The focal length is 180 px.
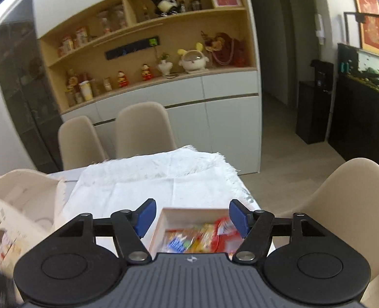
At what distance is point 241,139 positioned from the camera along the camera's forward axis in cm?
149.1

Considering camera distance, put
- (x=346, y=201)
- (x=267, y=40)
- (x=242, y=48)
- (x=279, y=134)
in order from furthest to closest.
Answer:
(x=267, y=40)
(x=279, y=134)
(x=242, y=48)
(x=346, y=201)

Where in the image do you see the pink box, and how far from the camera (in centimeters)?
(165, 214), 42.3 centimeters

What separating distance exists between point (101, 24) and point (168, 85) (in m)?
0.900

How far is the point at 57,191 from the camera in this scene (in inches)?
25.12

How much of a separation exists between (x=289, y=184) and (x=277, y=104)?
2.004 m

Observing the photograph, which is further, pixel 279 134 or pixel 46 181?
pixel 279 134

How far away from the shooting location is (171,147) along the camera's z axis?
3.737ft

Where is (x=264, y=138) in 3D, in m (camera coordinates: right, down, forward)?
(0.946, -0.201, 2.157)

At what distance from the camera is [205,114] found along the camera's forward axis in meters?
1.377

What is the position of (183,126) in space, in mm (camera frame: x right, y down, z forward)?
(-49, -218, 1435)

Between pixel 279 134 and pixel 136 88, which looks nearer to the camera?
pixel 136 88

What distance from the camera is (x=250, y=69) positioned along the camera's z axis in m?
1.177

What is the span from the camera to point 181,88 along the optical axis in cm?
128.2

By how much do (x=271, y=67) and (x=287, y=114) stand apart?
102.5cm

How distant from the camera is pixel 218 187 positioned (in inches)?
21.42

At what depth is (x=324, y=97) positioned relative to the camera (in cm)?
155.1

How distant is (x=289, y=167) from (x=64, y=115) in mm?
2259
